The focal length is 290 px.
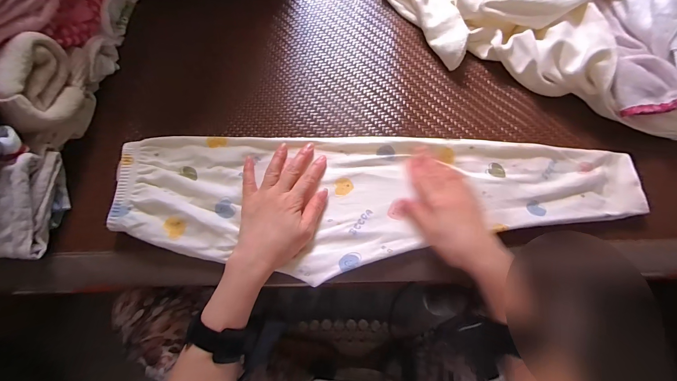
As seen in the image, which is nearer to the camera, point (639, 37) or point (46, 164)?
point (46, 164)

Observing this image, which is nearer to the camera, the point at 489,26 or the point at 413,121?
the point at 413,121

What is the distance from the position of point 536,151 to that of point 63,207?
0.630 m

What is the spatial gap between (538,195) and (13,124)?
0.632 meters

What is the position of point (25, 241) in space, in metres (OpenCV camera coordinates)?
(-0.337, 0.055, 0.309)

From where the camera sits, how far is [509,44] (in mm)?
439

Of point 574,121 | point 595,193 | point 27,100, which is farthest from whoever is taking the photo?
point 574,121

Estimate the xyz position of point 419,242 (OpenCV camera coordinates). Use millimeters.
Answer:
(100, 65, 358)

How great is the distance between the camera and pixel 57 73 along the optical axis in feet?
1.160

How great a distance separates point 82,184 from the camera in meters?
0.374

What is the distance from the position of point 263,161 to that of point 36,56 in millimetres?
274

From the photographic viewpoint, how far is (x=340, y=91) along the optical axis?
452 mm

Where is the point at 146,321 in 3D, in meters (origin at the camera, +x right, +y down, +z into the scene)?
(-0.264, 0.180, 0.395)

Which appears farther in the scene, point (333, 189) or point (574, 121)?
point (574, 121)

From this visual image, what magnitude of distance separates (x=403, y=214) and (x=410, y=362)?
30.3 cm

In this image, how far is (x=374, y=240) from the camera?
366 millimetres

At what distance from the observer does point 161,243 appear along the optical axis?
346 millimetres

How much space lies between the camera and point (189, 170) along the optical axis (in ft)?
1.271

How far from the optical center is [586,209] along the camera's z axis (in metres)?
0.390

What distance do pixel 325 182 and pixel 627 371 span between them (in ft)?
3.999

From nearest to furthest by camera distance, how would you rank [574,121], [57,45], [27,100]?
1. [27,100]
2. [57,45]
3. [574,121]

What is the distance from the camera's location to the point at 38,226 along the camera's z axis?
323mm

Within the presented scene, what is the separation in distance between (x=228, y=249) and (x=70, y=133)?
0.273 meters
